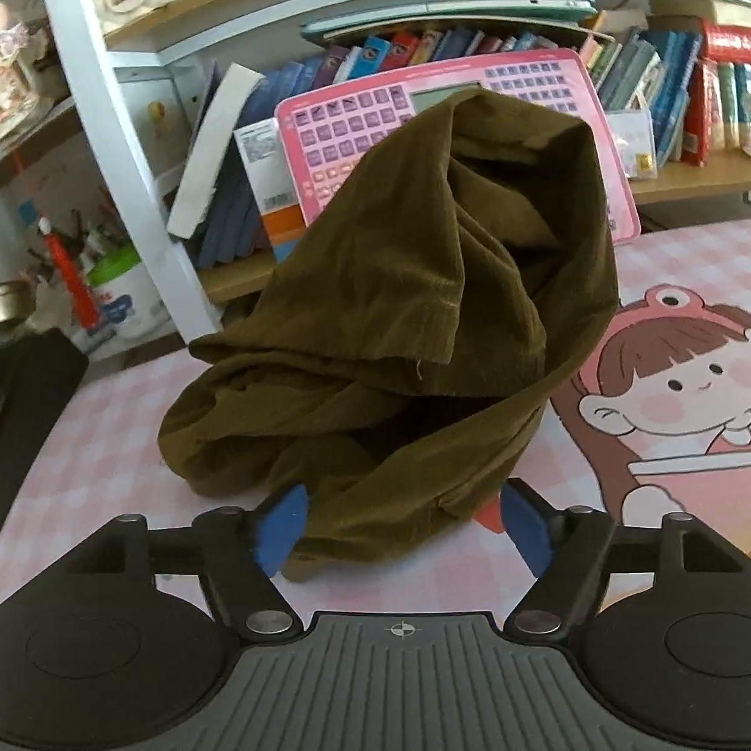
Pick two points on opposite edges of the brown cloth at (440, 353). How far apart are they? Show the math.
Physical span ~ 14.5 cm
Opposite edges: (307, 230), (532, 438)
Span in the image = sqrt((532 - 307)**2 + (438 - 230)**2) = 306 px
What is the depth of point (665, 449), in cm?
21.3
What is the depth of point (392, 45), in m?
0.361
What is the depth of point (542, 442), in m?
0.240
